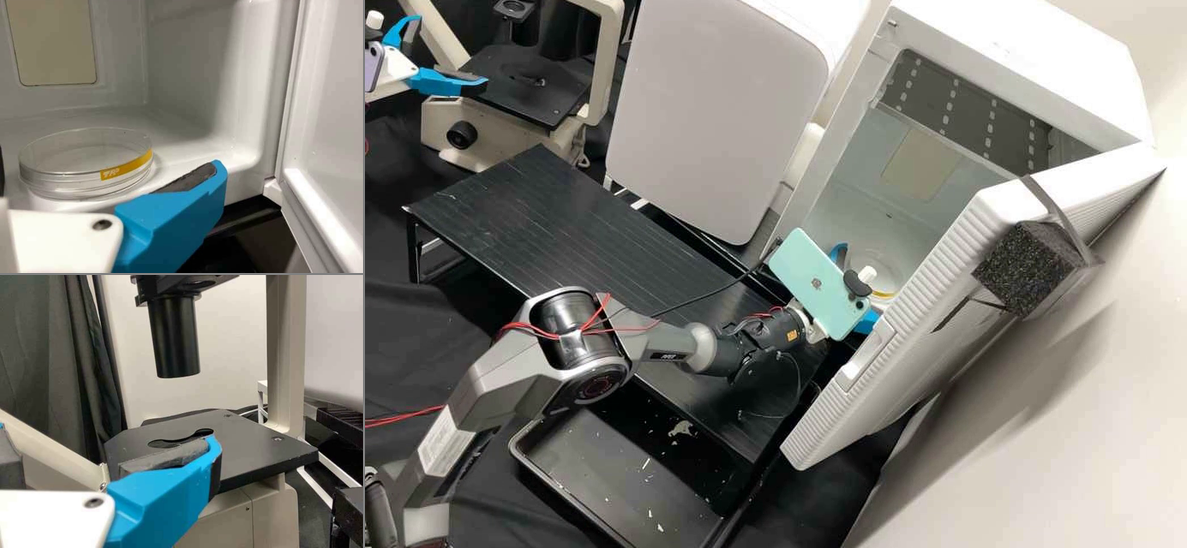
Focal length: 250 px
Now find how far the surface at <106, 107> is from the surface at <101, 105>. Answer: 0.8 cm
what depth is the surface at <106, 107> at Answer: 37.3 cm
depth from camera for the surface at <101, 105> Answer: 36.9 cm
